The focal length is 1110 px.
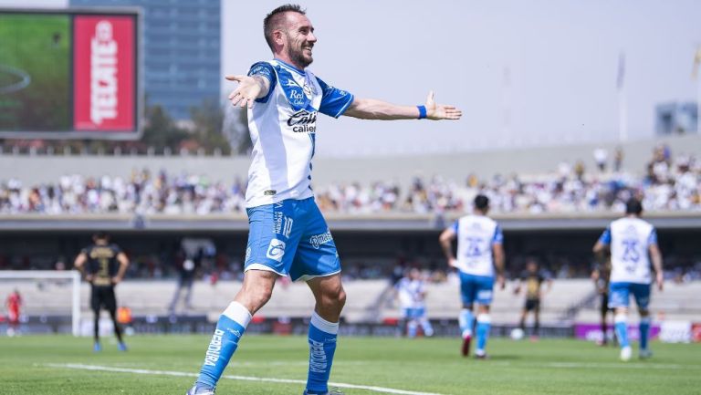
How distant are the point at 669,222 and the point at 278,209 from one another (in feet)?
153

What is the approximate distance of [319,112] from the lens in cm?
789

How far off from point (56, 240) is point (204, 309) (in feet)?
44.0

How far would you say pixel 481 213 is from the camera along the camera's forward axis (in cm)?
1722

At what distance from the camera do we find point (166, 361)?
50.6 ft

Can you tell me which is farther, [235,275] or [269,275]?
[235,275]

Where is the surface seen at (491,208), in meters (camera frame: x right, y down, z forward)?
(6.96, 0.54, 54.91)

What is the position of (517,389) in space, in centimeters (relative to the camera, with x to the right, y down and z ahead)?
(156, 180, 1042)

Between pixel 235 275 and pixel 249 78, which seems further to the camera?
pixel 235 275

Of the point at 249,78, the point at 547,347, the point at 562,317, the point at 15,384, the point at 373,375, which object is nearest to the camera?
the point at 249,78

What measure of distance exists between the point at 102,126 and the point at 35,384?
44143mm

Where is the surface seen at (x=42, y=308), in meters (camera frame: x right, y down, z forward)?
(-12.86, 4.65, 46.44)

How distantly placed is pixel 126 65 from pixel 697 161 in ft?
93.2

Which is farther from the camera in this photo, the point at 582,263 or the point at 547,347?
the point at 582,263

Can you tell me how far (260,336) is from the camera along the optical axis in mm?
35406

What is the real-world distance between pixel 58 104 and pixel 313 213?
47.9m

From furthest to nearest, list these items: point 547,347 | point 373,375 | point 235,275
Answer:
point 235,275 → point 547,347 → point 373,375

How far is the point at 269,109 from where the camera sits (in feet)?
24.3

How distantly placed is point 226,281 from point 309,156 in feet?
153

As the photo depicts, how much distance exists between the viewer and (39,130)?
53438mm

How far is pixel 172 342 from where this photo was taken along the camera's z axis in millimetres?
28109

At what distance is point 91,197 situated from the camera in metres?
57.1

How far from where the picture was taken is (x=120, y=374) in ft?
36.9
